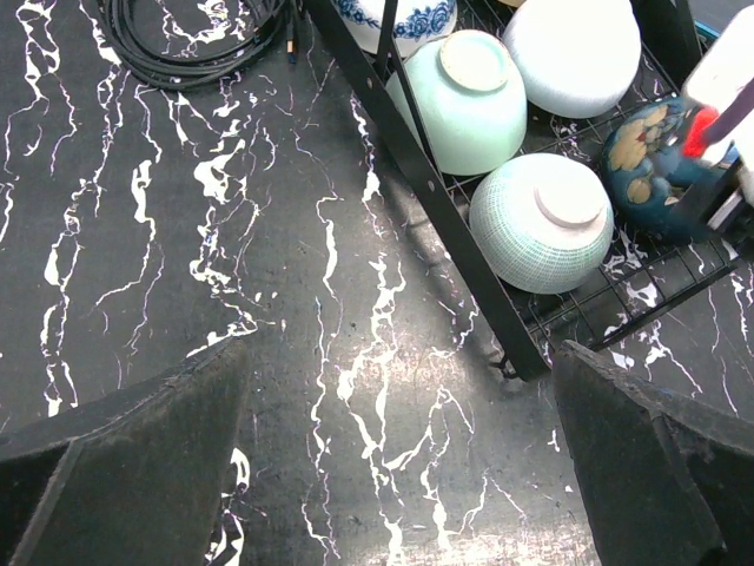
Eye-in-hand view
I want to know the distance between the gripper fingertips and the blue-and-white bowl at x=422, y=28. A rough figure will do. 348 mm
Along the direction of approach, how far does the pale green bowl at x=463, y=76 lie ahead of the tips? A rough figure will do. 271 mm
Side offset from my fingertips to the pale green bowl at x=463, y=76? A rough figure will do. right 43 mm
How far am I from the dark teal bowl at x=643, y=191, measured at the fingertips? A rough figure will do. 314 mm
